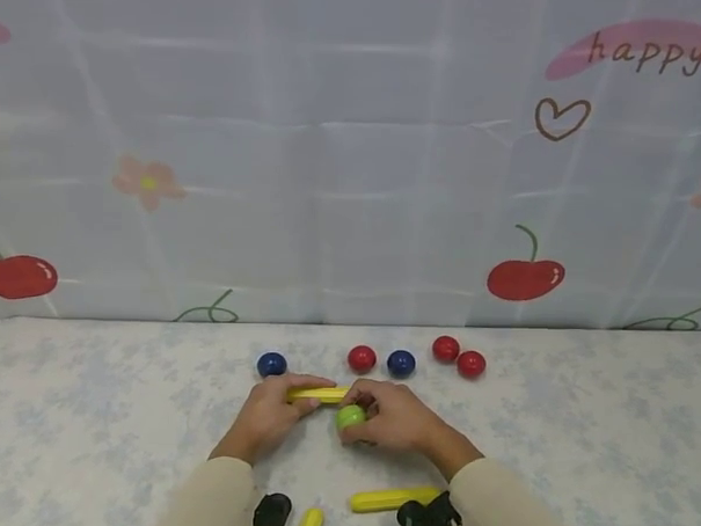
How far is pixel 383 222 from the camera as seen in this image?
23.74 inches

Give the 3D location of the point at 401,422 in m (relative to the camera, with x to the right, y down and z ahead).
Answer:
(0.050, 0.171, 0.532)

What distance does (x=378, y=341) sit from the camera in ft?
2.344

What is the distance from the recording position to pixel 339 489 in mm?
562

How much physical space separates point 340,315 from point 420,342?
112 millimetres

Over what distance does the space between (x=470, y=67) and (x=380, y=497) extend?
452mm

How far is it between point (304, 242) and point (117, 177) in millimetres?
205

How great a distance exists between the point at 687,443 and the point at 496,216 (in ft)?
1.140

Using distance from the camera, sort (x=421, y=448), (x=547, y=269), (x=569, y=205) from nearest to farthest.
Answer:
1. (x=421, y=448)
2. (x=569, y=205)
3. (x=547, y=269)

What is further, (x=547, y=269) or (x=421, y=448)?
(x=547, y=269)

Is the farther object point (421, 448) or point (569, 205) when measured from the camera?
point (569, 205)

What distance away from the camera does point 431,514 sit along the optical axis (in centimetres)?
48.8

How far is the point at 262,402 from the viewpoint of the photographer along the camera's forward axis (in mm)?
567

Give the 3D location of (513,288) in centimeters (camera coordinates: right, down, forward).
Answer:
(20.5, 3.5, 67.9)

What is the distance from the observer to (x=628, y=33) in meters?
0.443

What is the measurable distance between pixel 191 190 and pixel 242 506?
33.8 cm

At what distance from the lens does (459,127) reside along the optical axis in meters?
0.513

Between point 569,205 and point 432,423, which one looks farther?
point 569,205

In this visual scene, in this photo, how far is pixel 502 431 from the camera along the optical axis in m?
0.608

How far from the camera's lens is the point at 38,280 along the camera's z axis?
2.312 ft

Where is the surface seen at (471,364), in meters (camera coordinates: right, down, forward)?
(0.146, 0.135, 0.656)

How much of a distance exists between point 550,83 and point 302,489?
49.3 centimetres

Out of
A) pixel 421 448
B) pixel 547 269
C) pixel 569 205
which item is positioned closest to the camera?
pixel 421 448
